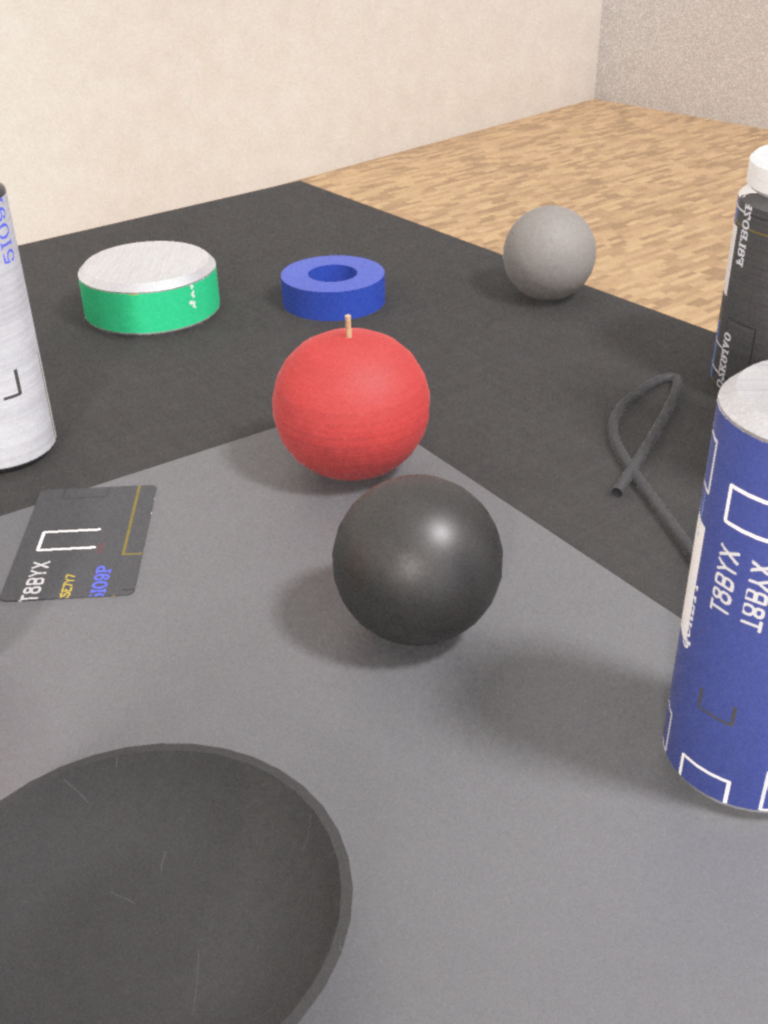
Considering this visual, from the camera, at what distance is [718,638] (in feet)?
1.024

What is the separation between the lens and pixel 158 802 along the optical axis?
332 mm

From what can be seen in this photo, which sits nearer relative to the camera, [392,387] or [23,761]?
[23,761]

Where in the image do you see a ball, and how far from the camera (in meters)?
[549, 252], 0.668 meters

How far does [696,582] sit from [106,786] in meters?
0.186

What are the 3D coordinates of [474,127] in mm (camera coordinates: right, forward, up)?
(305, 3675, 1295)

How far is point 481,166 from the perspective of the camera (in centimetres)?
331.5

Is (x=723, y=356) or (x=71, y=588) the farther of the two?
(x=723, y=356)

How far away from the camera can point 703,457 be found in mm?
533

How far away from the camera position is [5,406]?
1.678 ft

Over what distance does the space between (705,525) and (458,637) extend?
133mm

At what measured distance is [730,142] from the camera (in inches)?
137.83

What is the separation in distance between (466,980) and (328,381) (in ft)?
0.855

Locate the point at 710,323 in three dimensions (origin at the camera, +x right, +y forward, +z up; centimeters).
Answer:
(68.0, 227.2, 39.3)

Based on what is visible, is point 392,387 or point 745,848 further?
point 392,387

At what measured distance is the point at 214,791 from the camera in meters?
0.331

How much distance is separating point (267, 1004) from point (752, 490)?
0.597ft

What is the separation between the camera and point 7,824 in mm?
315
